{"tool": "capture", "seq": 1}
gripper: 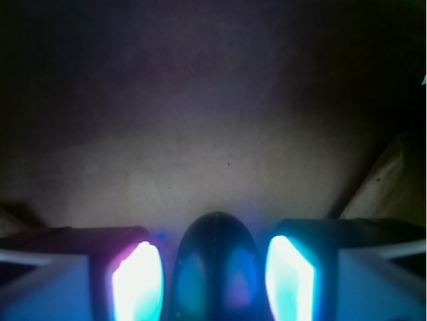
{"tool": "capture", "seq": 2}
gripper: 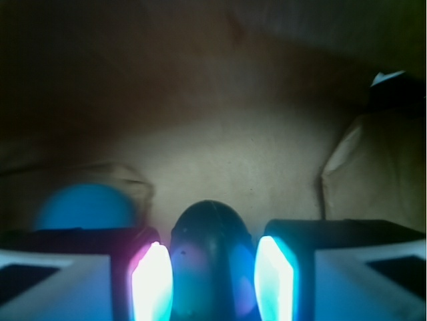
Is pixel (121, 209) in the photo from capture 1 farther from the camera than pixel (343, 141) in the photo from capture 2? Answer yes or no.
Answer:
no
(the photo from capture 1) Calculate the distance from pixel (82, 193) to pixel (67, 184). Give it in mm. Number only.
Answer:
7
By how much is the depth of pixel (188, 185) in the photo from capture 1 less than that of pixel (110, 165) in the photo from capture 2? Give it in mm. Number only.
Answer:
27
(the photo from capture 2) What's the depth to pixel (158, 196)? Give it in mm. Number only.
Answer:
111
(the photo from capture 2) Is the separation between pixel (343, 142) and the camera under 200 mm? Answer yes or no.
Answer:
yes
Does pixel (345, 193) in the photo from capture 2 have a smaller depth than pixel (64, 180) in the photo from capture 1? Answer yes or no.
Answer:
no
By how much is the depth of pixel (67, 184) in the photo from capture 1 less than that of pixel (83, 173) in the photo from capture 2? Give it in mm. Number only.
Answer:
29
